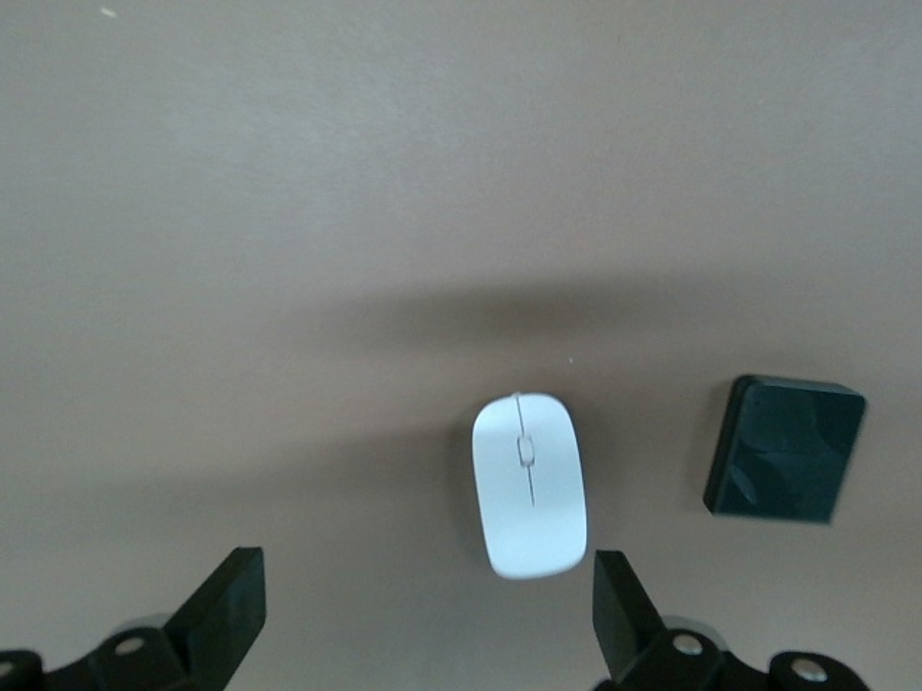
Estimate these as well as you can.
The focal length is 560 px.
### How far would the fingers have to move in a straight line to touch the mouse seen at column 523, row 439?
15.0 centimetres in a straight line.

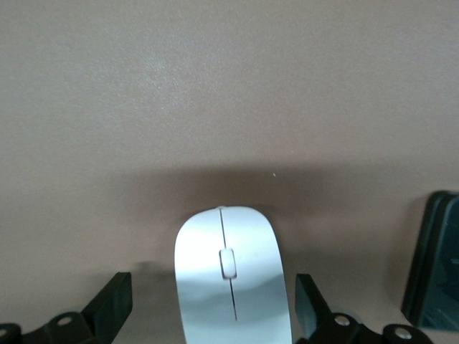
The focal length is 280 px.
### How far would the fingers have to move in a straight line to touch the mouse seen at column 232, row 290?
1.7 centimetres in a straight line.

